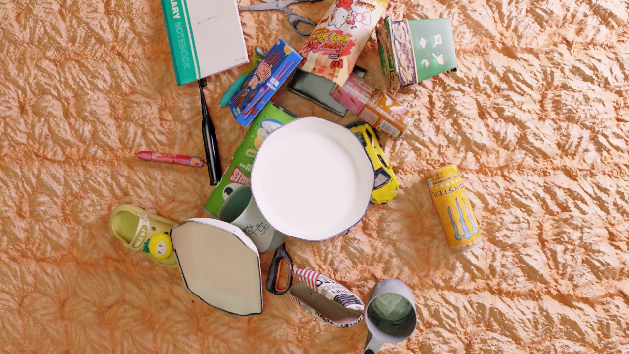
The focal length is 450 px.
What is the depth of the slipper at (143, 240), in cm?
86.8
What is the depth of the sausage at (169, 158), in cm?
88.5
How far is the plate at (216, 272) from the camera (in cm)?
79.1
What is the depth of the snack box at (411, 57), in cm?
74.9
